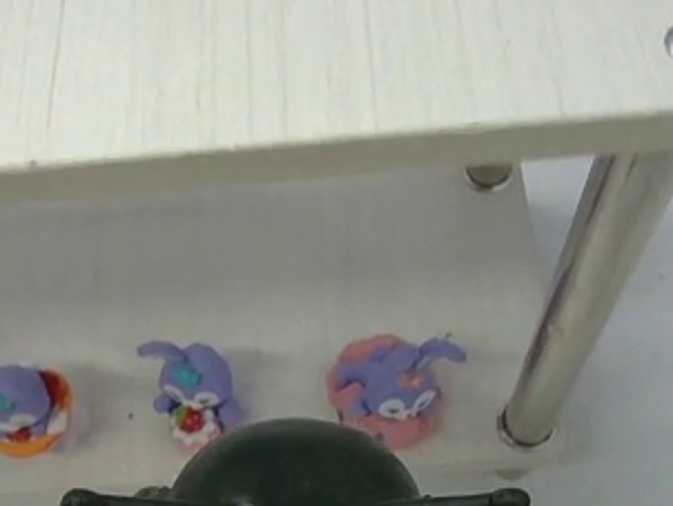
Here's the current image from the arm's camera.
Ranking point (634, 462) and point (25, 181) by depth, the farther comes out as point (634, 462).
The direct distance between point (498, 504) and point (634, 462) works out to 439 mm.
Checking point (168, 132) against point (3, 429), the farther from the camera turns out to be point (3, 429).
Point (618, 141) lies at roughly 214 mm from the camera.
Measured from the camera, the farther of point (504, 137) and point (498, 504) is point (504, 137).
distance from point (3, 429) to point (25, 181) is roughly 244 mm
